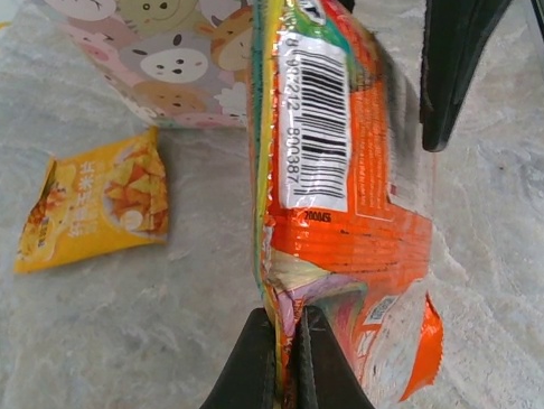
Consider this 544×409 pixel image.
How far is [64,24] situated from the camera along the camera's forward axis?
0.930 feet

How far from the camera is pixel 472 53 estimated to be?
0.11m

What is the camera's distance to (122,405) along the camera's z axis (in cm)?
34.9

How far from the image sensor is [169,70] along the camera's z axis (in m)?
0.33

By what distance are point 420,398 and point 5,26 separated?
79.1 centimetres

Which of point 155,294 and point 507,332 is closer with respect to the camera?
point 507,332

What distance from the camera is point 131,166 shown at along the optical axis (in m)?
0.43

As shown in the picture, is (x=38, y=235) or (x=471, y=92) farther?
(x=38, y=235)

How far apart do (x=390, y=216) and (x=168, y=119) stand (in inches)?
13.67

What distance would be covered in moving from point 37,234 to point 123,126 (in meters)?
0.15

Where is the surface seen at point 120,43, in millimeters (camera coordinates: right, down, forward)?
(-104, -111, 296)

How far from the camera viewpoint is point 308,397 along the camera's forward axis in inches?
2.52

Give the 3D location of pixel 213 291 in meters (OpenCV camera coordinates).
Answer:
(-0.049, 0.072, 0.371)

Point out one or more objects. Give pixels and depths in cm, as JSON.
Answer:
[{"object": "yellow packet", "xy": [97, 207], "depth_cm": 41.9}, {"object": "orange snack packet", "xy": [344, 191], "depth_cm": 9.3}]

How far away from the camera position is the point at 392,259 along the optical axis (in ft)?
0.38

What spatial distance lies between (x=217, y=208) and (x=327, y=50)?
323 millimetres

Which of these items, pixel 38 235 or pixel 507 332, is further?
pixel 38 235

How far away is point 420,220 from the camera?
0.14 m
